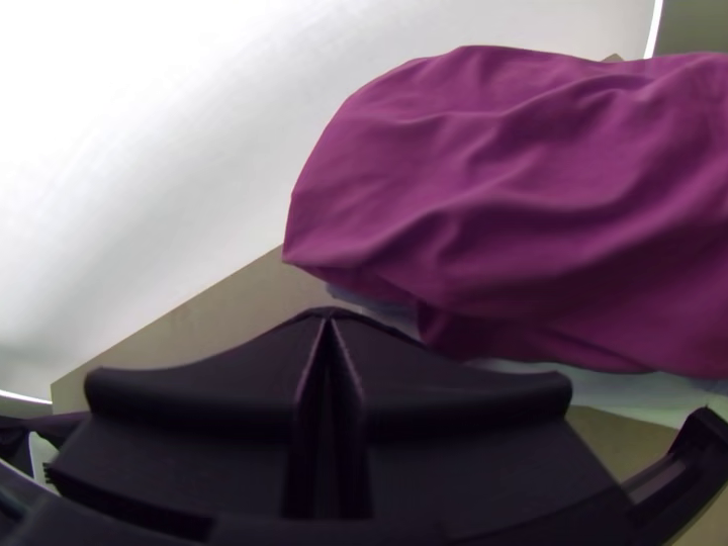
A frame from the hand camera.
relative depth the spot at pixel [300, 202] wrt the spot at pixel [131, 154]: -2.3 in.
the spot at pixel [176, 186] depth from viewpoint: 12.4 in.
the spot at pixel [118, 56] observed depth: 6.9 in.
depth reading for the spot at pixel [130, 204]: 12.1 in.
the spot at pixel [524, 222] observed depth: 4.8 in.
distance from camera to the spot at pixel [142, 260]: 15.3 in.
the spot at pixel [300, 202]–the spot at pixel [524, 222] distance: 5.0 in.
